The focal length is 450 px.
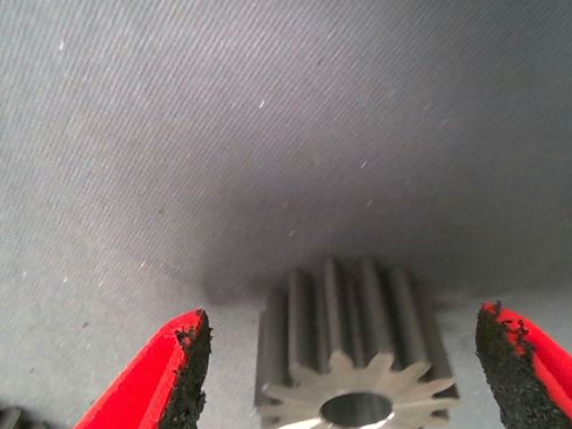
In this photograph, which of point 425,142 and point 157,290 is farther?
point 157,290

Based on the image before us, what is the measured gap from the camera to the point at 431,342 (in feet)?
0.296

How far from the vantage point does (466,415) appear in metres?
0.144

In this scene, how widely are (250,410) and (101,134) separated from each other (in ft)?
0.323

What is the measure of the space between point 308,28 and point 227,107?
0.019 m

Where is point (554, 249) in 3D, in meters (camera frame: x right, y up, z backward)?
(0.060, -0.008, -0.098)

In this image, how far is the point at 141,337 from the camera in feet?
0.384

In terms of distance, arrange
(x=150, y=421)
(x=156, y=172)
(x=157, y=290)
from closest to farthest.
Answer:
(x=150, y=421) → (x=156, y=172) → (x=157, y=290)

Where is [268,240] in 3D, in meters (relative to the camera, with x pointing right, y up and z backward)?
(-0.004, -0.005, -0.096)

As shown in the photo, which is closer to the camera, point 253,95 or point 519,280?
point 253,95

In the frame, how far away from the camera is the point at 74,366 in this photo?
0.409ft

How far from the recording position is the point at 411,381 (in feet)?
0.281

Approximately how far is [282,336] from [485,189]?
5.1 cm

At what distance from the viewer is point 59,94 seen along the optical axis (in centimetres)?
7.6

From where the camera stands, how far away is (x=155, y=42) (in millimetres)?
70

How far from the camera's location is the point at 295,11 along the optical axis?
67 mm

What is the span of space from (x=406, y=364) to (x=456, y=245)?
0.029m

